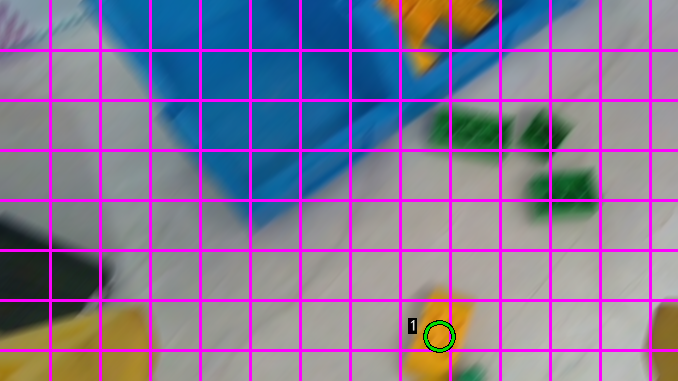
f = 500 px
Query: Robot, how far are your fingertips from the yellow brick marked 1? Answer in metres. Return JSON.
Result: {"value_m": 0.264}
